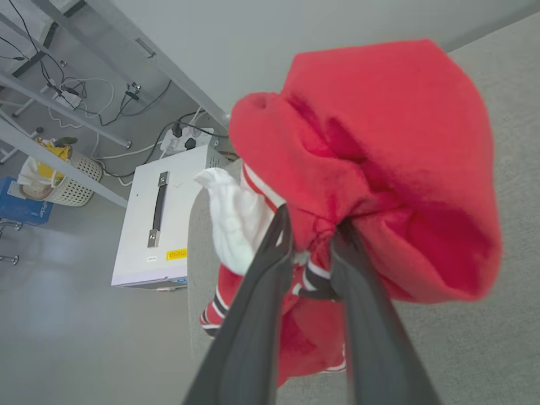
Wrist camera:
Need to know the nearer one: point (49, 340) or point (216, 67). -> point (216, 67)
Answer this for the image: point (108, 377) closer to the camera than point (491, 77)? (yes/no) -> no
What distance is point (367, 14) from the camera at in mm? A rough figure will do. -> 427 mm
what's the real distance point (216, 67) to point (491, 77)
Give it in mm. A rough figure will do. -> 423 mm
What is the depth value of point (82, 86) in mm? A rough figure will do. -> 1657 mm
